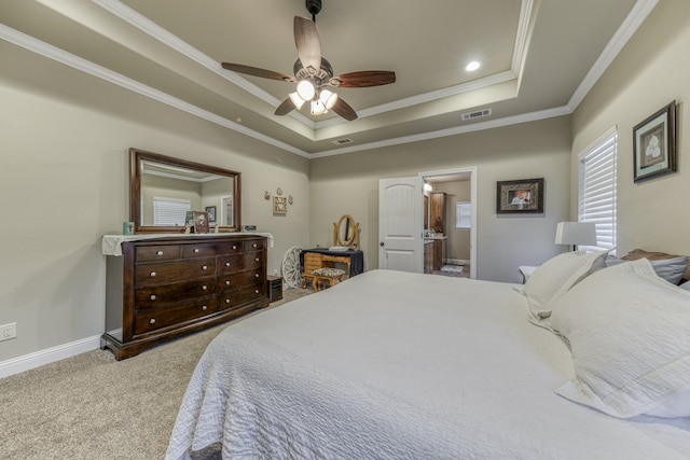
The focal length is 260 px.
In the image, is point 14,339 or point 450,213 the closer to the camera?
point 14,339

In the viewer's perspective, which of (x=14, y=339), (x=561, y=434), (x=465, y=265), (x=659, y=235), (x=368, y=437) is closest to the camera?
(x=561, y=434)

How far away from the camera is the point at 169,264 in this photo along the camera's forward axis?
104 inches

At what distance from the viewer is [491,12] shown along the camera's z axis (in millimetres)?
2240

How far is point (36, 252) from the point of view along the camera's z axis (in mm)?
2227

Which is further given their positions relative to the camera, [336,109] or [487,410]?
[336,109]

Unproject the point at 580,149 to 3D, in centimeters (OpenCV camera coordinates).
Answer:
(269, -92, 298)

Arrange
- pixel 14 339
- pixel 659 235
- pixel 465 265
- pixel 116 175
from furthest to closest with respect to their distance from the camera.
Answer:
pixel 465 265 → pixel 116 175 → pixel 14 339 → pixel 659 235

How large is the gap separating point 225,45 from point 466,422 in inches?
137

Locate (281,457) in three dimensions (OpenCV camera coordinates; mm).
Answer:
(-226, 815, 936)

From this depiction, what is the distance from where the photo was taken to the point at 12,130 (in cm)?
212

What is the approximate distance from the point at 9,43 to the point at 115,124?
2.60 feet

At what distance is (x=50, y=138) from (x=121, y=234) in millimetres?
982

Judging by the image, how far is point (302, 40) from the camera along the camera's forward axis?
190 cm

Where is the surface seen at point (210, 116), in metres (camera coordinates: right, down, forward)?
(-1.81, -1.53, 3.52)

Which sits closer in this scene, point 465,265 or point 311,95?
point 311,95

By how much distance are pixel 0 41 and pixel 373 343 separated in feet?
11.7

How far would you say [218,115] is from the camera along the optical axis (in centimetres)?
358

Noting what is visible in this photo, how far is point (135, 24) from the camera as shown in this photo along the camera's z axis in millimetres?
2301

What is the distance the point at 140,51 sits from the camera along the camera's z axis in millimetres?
2355

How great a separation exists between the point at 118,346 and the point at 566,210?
516 centimetres

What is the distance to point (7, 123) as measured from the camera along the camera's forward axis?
2098mm

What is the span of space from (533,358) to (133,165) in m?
3.61
